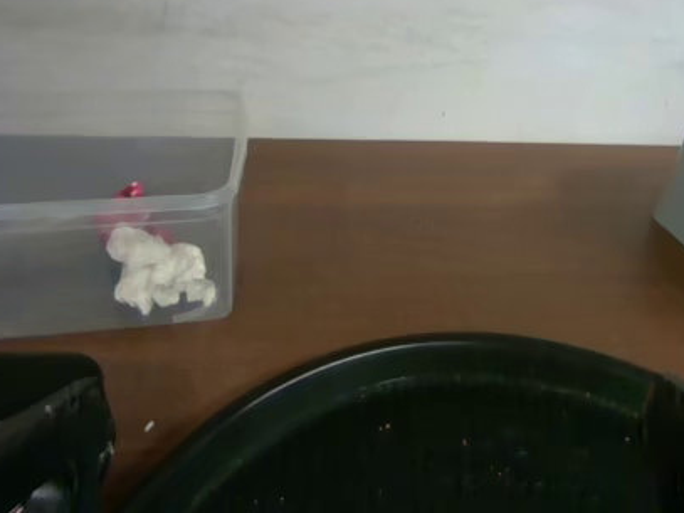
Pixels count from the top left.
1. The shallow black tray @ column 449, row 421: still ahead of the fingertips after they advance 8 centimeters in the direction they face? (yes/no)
Yes
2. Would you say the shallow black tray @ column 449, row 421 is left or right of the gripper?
Looks like right.
